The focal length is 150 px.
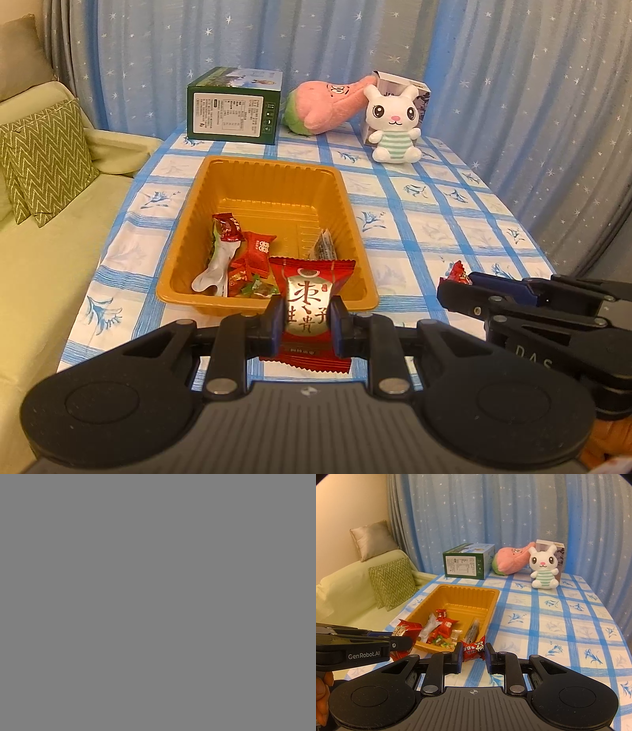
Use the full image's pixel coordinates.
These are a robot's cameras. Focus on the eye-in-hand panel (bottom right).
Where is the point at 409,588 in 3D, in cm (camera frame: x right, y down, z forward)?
(-59.0, -20.1, 126.2)

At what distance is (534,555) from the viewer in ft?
1.83

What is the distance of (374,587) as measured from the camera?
1.09 m

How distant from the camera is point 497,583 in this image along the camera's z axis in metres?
0.64

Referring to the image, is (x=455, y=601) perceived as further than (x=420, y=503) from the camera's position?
No

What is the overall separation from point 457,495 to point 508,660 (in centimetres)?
112.6

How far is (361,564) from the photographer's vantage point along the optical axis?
3.263ft

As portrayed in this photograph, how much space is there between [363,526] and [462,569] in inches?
53.72

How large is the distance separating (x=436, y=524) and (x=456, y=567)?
2.373 feet

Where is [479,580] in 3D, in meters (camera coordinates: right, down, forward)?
(0.026, -0.144, 0.681)

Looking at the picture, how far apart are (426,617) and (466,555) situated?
0.35 meters

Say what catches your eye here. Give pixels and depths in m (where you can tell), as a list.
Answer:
- orange tray (490,596)
- small carton (559,552): 0.534 m
- green box (467,563): 0.653 m
- pink plush (511,558): 0.642 m
- white bunny toy (543,567): 0.534 m
- small red wrapped candy (473,649): 0.138 m

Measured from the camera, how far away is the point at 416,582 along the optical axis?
1376mm

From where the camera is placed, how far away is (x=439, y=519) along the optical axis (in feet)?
3.42

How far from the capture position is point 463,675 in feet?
0.98

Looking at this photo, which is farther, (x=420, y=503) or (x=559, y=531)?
(x=420, y=503)

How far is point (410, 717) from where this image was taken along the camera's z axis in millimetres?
39
